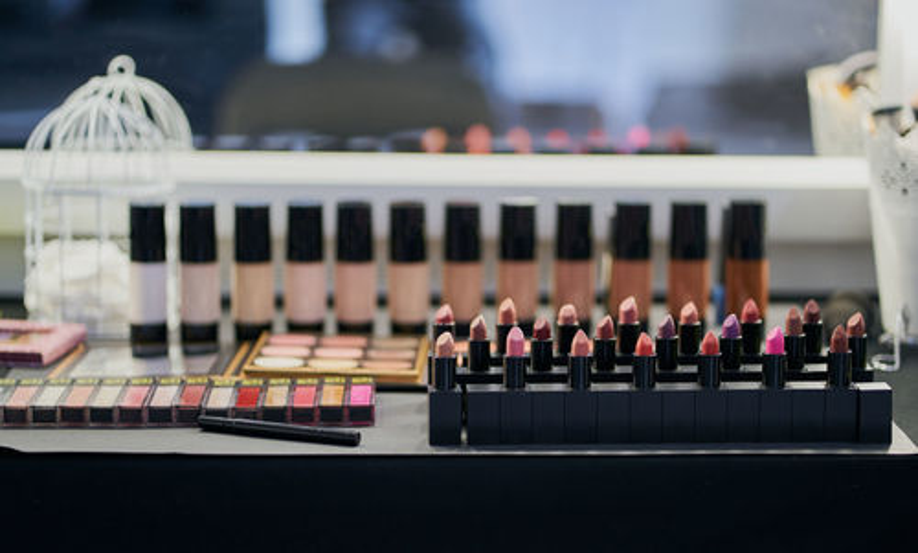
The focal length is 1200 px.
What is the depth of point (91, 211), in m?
1.61
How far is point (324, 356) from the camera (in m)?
1.32
